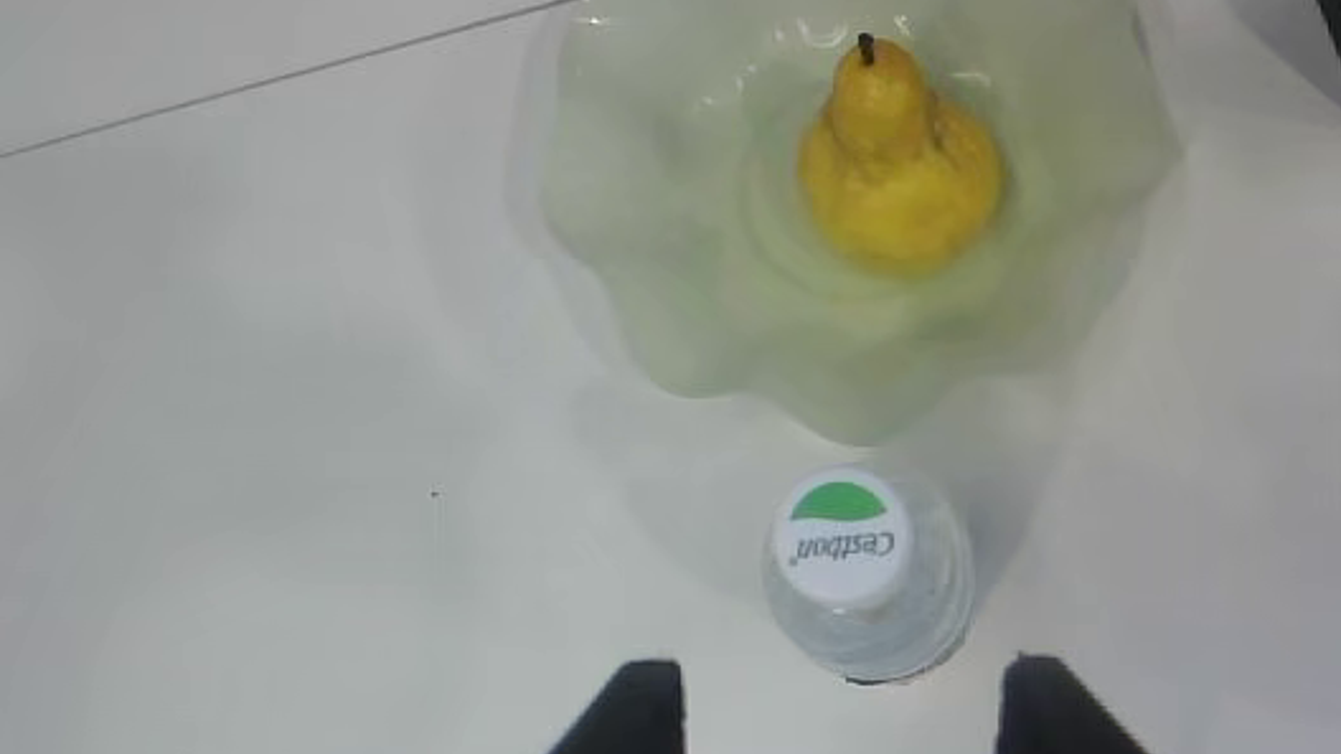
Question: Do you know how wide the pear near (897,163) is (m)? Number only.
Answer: 0.073

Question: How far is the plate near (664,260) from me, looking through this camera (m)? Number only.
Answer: 0.457

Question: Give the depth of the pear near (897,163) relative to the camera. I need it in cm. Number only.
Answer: 41.4

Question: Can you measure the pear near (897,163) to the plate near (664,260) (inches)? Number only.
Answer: 3.8

